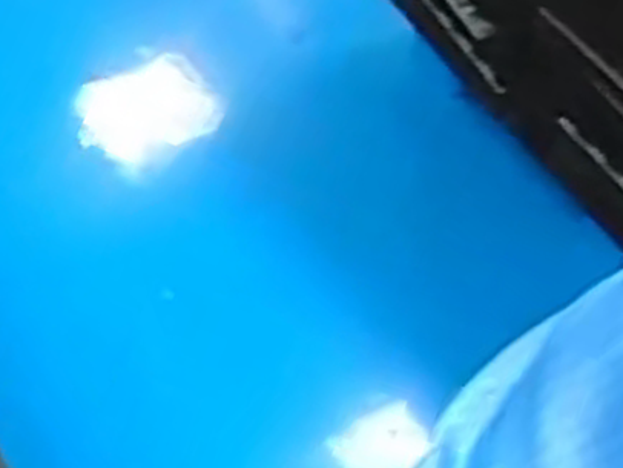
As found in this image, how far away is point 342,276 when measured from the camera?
96.91 inches

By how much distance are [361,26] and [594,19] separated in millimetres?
770

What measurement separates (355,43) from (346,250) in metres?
0.409

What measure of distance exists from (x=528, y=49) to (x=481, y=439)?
140.2 centimetres

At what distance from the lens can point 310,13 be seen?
8.423 feet

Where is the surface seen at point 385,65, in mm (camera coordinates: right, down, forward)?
(134, -304, 2200)

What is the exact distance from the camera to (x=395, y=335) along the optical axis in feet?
7.692

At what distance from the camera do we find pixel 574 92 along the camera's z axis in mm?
1702

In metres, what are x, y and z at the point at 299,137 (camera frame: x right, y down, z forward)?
(-0.024, -0.207, 2.624)

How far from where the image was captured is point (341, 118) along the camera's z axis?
2.412 m

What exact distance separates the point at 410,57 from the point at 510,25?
1.142 ft

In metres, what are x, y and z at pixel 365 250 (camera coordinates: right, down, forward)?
(0.107, 0.033, 2.383)

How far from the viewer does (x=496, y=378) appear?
1.427ft

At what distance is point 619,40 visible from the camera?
154.1 cm

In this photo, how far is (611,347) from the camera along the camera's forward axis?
1.059ft

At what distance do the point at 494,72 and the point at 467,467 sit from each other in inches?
59.61

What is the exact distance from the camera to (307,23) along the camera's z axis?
2.586 metres
